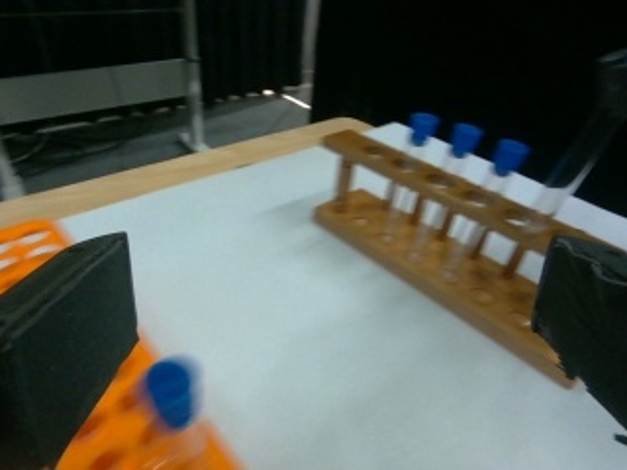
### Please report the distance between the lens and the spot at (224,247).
0.362 m, roughly.

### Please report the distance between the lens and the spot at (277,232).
0.387 m, roughly.

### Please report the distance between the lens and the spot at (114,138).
1.924 m, roughly.

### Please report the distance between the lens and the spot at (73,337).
0.066 m, roughly.

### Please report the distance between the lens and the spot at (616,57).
0.204 m, roughly.

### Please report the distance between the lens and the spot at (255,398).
0.248 m, roughly.

